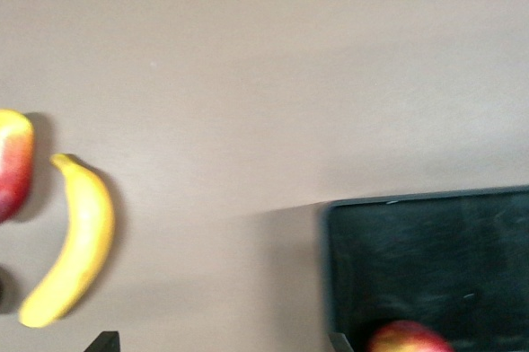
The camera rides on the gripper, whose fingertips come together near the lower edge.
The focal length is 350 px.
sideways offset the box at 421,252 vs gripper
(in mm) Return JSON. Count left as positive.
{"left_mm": -190}

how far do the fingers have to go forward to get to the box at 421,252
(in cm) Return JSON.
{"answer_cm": 18.9}

